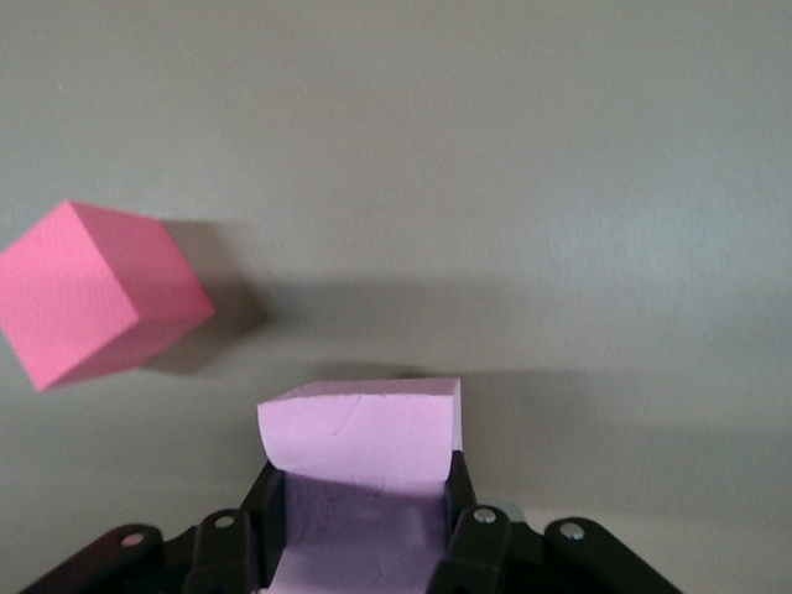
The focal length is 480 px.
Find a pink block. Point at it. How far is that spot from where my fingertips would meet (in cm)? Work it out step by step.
Where the fingertips would meet: at (366, 473), depth ≈ 16.4 cm
Pink block: at (100, 290), depth ≈ 20.3 cm
Forward = object depth − fingertip depth = 20.3 − 16.4 = 3.9 cm
Right of the fingertips ≈ -11.6 cm
Down from the fingertips ≈ -6.4 cm
Straight-line distance = √(forward² + right² + down²) = √(3.9² + (-11.6)² + (-6.4)²) = 13.8 cm
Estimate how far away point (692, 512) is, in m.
0.217
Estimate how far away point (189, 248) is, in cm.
25.5
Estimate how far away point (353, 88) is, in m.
0.236
